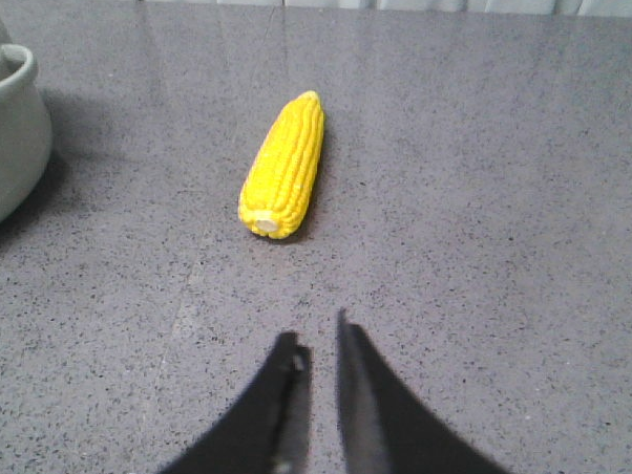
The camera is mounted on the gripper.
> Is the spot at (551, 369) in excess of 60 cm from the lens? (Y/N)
N
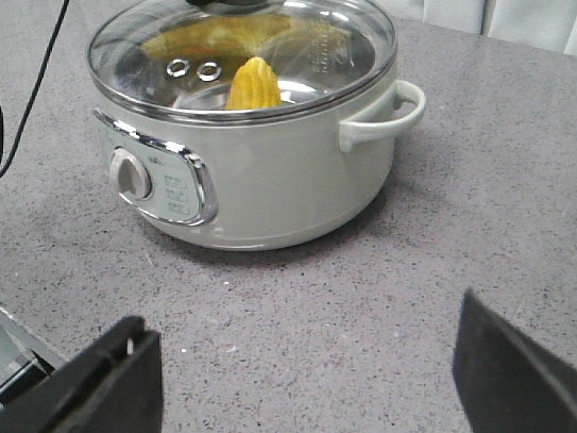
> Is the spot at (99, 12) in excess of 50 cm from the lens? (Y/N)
Y
